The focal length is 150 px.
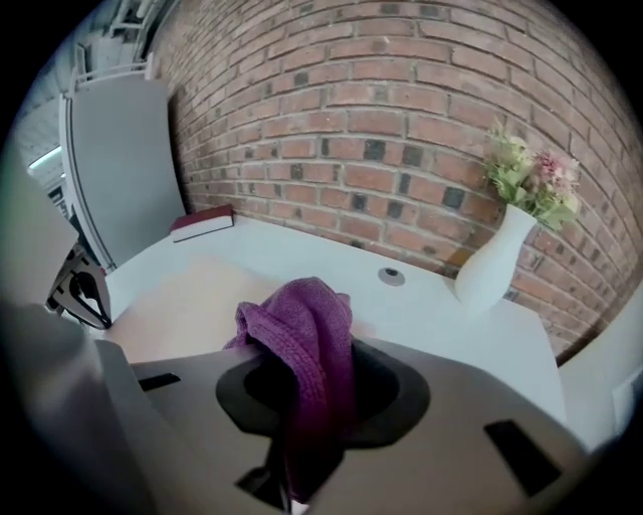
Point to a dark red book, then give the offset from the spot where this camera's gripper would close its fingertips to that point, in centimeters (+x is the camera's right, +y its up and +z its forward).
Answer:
(204, 222), offset (-39.1, 17.0, 31.7)

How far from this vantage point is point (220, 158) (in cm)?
46.4

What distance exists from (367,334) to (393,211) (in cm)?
26.2

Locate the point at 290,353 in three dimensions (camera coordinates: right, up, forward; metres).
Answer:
(-0.017, -0.050, 0.071)

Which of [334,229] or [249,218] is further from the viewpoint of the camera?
[249,218]

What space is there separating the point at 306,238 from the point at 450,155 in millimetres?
388

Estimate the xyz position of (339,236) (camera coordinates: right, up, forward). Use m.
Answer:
(0.042, 0.059, 0.420)

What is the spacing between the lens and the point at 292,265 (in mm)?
330

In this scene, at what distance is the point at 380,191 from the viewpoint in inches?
12.20

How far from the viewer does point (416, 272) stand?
0.32 metres

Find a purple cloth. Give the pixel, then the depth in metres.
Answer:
(306,332), 0.086 metres

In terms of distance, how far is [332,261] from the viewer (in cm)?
34.7

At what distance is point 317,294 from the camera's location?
10.3 centimetres

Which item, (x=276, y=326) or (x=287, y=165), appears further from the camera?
(x=287, y=165)

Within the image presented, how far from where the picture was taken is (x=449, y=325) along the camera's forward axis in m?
0.21

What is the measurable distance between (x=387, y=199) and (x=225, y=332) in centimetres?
39.5

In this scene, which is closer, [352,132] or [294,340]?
[294,340]

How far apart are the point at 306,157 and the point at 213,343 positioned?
427 millimetres

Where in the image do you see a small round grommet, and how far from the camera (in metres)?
(392, 275), 0.312 metres

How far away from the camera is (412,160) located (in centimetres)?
24.7
